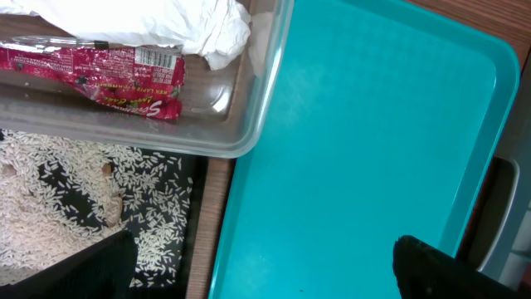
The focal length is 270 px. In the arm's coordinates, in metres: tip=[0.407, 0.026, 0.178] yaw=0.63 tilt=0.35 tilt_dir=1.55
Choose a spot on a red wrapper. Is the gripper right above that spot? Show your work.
Red wrapper: pixel (129, 78)
Where the gripper would land: (225, 152)
Error right in the picture: about -0.080 m
Error up in the picture: about 0.068 m
Picture right, in the arm's axes = (cos(yaw), sin(yaw)) = (cos(0.63), sin(0.63)) = (0.808, 0.589)
Picture up, in the arm's axes = (-sin(yaw), cos(yaw)) = (-0.589, 0.808)
Move = error right * picture right + error up * picture up = -0.080 * (0.808, 0.589) + 0.068 * (-0.589, 0.808) = (-0.105, 0.008) m
New position = tip + move = (0.407, 0.026) + (-0.105, 0.008) = (0.302, 0.034) m
Length of the move = sqrt((-0.105)^2 + 0.008^2) = 0.105 m
Lined up (within 0.02 m)? 0.105 >= 0.02, so no
